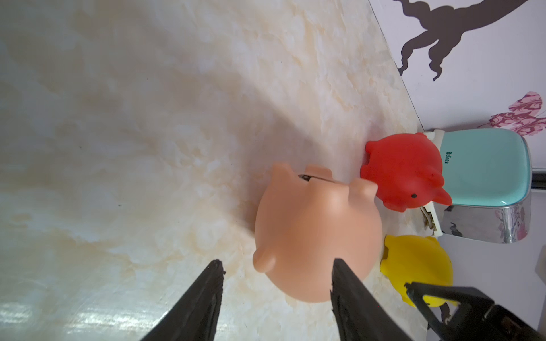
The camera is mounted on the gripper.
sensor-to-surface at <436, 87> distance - 50.4 cm
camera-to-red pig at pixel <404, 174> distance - 27.5 cm
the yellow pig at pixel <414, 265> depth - 33.9 cm
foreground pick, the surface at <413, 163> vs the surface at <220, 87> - The surface at <220, 87>
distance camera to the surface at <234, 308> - 18.5 cm
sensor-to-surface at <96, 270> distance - 12.4 cm
